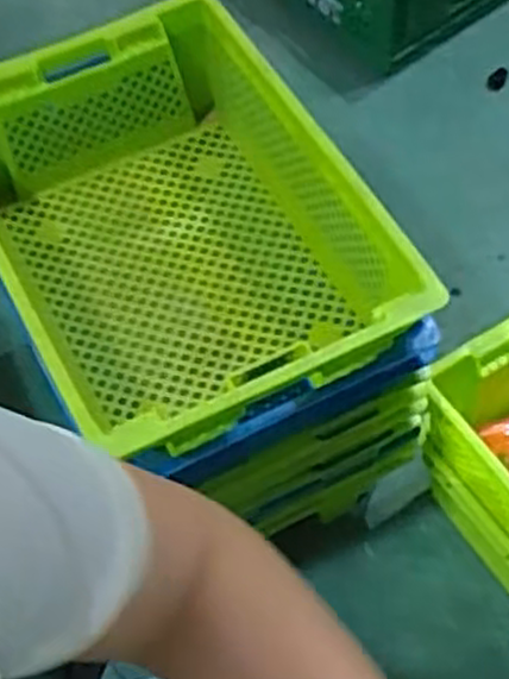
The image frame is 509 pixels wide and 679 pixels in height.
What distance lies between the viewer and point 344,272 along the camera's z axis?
3.887ft

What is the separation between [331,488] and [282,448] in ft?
0.586

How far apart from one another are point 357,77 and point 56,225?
2.972ft

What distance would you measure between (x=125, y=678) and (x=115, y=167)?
0.729 meters

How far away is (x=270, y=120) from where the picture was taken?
1292mm

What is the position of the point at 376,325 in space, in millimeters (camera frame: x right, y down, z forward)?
(129, -15, 976)

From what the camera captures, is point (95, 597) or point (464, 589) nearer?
point (95, 597)

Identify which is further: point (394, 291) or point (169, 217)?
point (169, 217)

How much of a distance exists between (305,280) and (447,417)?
0.865 ft

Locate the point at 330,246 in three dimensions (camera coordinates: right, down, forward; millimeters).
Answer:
(98, -117, 1207)

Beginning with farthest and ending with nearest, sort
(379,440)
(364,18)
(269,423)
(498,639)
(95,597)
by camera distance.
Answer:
(364,18)
(498,639)
(379,440)
(269,423)
(95,597)

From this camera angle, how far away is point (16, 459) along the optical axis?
0.939 ft

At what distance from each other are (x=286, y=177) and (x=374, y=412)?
356 millimetres

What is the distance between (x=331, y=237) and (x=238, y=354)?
0.709ft

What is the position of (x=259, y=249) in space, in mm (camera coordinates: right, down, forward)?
(9, -124, 1317)

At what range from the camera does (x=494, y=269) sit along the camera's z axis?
168.3 centimetres

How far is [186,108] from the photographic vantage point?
1372 mm

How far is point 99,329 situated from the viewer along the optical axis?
1337mm

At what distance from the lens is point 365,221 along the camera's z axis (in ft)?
3.555

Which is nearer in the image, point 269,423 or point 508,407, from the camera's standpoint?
point 269,423

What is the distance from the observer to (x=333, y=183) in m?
1.131

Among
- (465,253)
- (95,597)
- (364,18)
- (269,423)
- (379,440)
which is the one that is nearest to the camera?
(95,597)

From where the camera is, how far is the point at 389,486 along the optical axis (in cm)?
140.7
